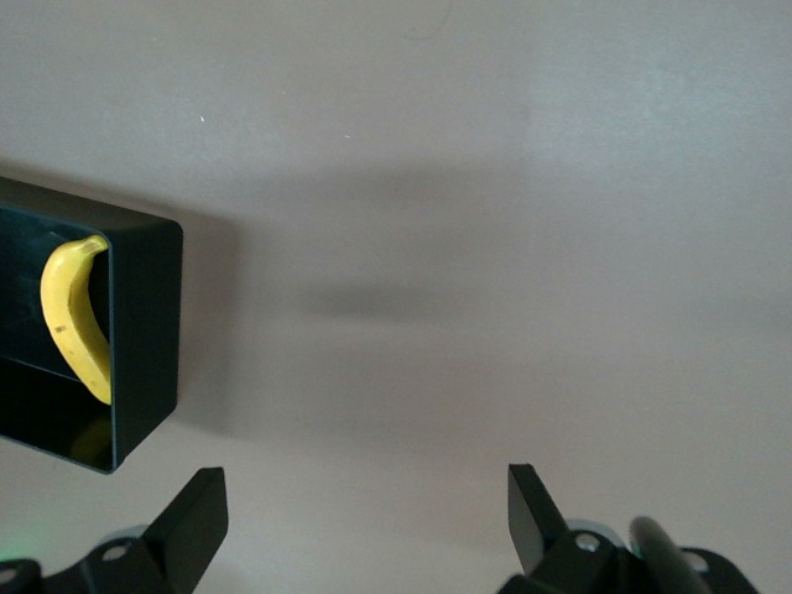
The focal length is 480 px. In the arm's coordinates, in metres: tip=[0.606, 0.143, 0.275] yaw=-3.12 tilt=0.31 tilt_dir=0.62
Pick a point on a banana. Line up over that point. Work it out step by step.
Banana: at (78, 337)
Where the gripper would land: (463, 280)
Offset right in the picture ≈ -0.368 m
Offset up in the picture ≈ -0.061 m
Picture right, in the arm's axes = (cos(yaw), sin(yaw)) = (cos(-3.12), sin(-3.12)) = (-1.000, -0.022)
Picture up, in the arm's axes = (-sin(yaw), cos(yaw)) = (0.022, -1.000)
Move = offset right × picture right + offset up × picture up = -0.368 × (-1.000, -0.022) + (-0.061) × (0.022, -1.000) = (0.367, 0.069) m
Goal = tip + move = (0.606, 0.143) + (0.367, 0.069) = (0.973, 0.212) m
Distance to move = √(0.367² + 0.069²) = 0.373 m
Lined up to begin with (within 0.02 m)? 0.373 ≥ 0.02, so no
